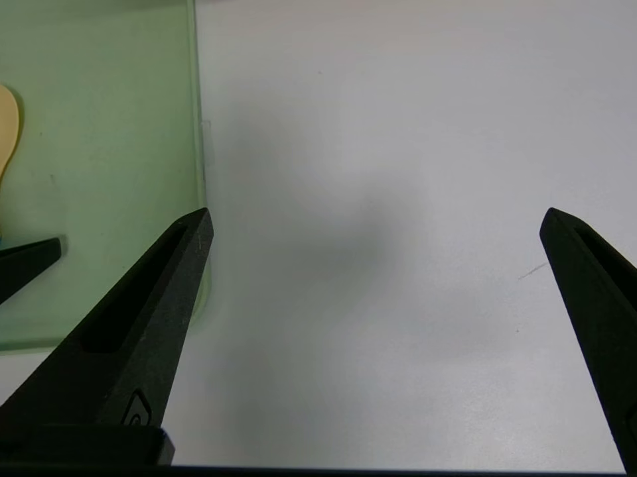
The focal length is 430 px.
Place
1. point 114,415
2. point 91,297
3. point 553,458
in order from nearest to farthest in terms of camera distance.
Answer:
point 114,415, point 553,458, point 91,297

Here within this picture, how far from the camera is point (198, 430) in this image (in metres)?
0.269

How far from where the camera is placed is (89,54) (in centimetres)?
30.5

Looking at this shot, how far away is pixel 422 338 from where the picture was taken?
0.848 feet

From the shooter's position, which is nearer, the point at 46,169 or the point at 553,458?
the point at 553,458

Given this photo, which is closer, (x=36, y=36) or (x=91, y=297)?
(x=91, y=297)

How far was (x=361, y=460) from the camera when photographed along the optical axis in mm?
255

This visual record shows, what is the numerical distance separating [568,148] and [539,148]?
18mm

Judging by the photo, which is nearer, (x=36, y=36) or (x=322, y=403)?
(x=322, y=403)

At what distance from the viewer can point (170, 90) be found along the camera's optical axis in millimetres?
295

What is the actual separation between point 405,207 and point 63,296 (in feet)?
0.754

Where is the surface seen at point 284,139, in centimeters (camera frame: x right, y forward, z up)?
(-2.2, 28.4, 6.5)

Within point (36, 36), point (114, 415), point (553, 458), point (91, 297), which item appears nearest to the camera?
point (114, 415)

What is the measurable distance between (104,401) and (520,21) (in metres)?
0.314

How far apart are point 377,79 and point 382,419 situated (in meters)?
0.215

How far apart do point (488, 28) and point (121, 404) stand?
301 millimetres

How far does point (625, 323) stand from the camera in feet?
0.256

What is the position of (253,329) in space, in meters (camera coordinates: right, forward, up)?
(-0.041, 0.272, -0.057)

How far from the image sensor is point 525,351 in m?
0.250

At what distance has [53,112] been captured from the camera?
30.3cm

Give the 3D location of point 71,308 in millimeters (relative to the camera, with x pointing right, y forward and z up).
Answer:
(-160, 286, -46)

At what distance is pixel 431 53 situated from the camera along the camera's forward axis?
27.9cm

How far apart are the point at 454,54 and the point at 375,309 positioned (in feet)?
0.567
